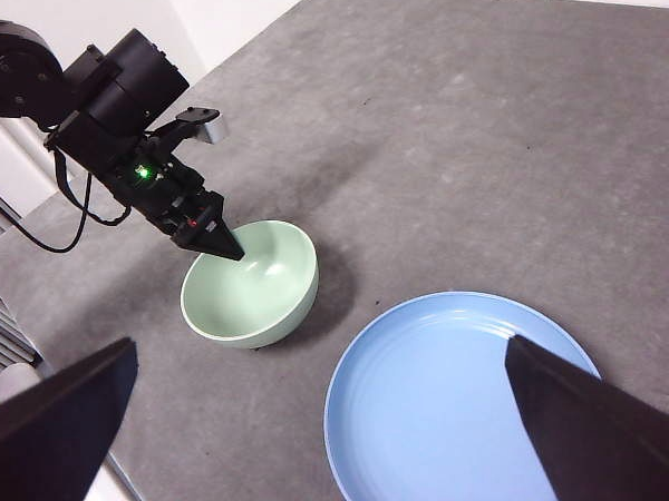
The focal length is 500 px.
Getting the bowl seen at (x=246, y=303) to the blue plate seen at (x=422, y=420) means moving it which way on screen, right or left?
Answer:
right
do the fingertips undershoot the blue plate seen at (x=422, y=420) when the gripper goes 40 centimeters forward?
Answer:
no
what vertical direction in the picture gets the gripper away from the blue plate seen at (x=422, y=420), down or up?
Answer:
up
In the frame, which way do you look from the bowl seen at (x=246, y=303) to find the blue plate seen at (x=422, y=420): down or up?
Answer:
down
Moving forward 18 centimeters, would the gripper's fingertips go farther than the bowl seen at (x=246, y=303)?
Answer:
no
